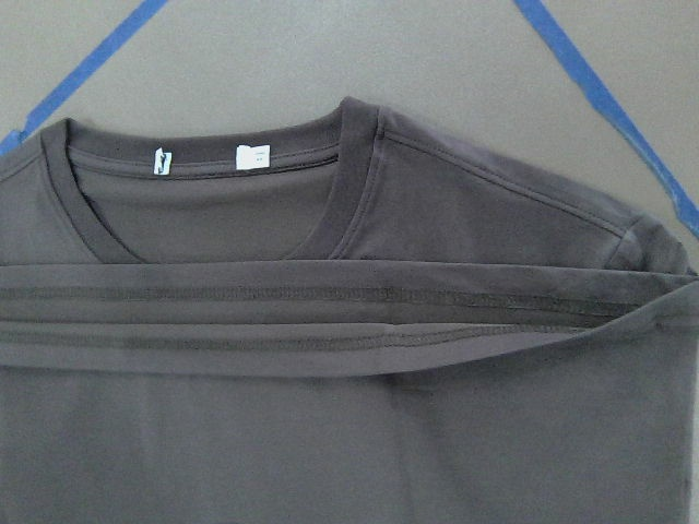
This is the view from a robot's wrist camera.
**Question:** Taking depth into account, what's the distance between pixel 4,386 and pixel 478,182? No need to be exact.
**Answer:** About 0.32 meters

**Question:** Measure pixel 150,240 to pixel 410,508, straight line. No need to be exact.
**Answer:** About 0.21 meters

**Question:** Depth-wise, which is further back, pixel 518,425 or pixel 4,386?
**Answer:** Pixel 4,386

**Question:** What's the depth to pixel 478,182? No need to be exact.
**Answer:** About 0.25 meters

